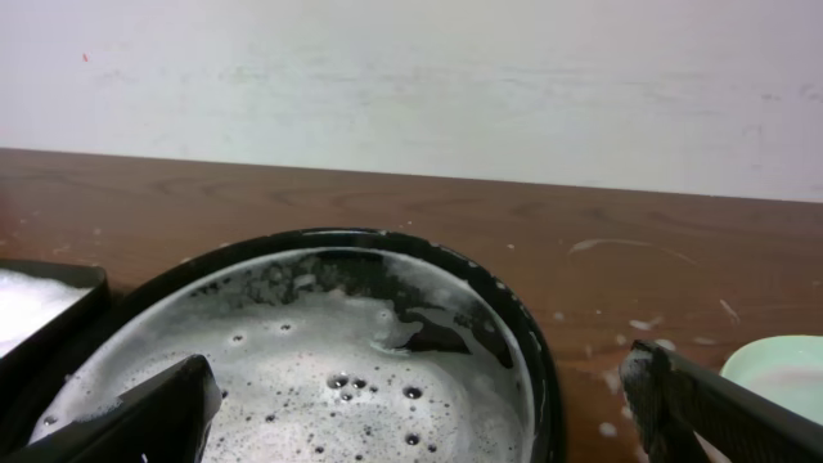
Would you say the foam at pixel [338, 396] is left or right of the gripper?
Left

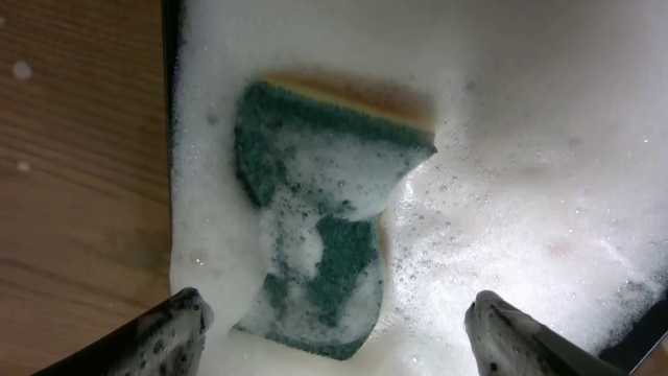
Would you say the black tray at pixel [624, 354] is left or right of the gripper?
Right

